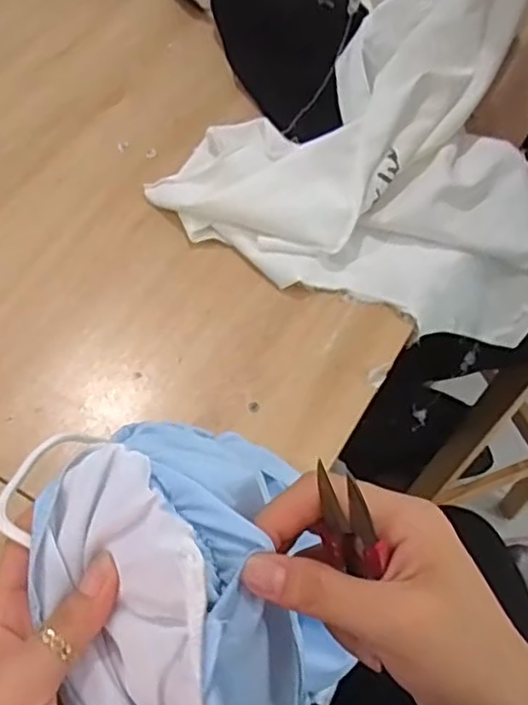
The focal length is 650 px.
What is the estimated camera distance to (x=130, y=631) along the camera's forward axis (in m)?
0.228

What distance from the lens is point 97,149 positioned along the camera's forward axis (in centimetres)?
61.1

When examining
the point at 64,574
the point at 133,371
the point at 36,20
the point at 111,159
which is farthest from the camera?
the point at 36,20

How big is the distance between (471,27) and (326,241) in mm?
212

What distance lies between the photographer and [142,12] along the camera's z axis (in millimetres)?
711

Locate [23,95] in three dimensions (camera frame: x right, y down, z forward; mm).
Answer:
(-229, -240, 632)

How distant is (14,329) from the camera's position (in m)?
0.499

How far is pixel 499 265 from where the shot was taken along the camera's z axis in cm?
58.4

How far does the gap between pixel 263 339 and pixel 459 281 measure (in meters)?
0.186

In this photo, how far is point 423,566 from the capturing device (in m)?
0.229

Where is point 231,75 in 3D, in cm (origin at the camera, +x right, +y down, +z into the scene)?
(-3.4, -26.4, 67.2)

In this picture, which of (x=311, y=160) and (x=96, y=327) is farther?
(x=311, y=160)

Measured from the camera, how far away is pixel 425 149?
23.31 inches

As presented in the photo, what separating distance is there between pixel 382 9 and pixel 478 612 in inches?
23.11

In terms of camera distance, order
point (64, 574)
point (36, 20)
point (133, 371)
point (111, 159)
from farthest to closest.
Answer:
point (36, 20), point (111, 159), point (133, 371), point (64, 574)

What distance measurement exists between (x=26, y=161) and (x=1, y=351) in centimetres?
19.2

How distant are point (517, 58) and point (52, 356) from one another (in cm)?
56.3

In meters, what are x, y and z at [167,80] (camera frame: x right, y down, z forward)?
(-0.096, -0.261, 0.669)

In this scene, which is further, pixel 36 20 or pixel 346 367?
pixel 36 20

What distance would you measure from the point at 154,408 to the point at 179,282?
0.116 metres

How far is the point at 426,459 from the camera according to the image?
3.088ft

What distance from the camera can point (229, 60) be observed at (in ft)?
2.250

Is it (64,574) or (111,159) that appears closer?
(64,574)
